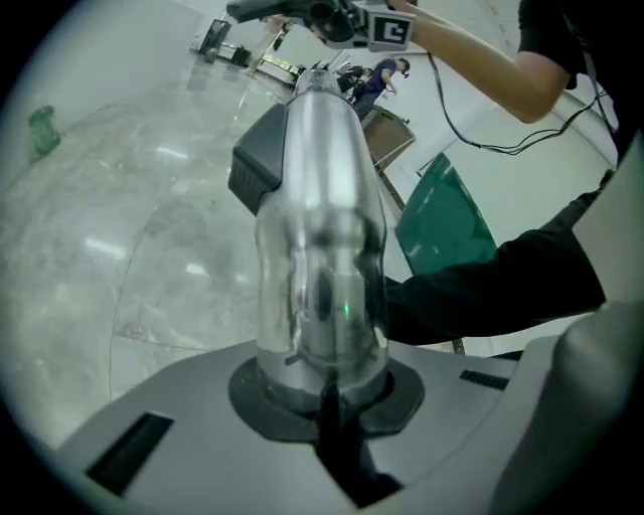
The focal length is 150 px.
Measured from the camera, is the point at (411, 266) farther than the point at (190, 274)? True or false?
=> True
What depth does the camera see the point at (213, 277) at in centimetres? Digits only.
=> 27.9
Measure the point at (190, 274) to the point at (215, 310), straight line. Answer in centimetres. Digits only.
=> 9.1
